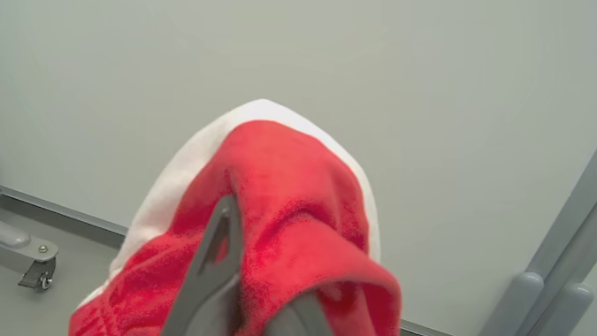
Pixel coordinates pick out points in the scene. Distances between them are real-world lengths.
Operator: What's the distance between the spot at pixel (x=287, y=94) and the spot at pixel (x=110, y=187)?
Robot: ~372 mm.
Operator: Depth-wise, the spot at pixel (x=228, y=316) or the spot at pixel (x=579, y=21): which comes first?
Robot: The spot at pixel (x=228, y=316).
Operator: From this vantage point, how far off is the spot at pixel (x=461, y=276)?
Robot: ~689 mm.
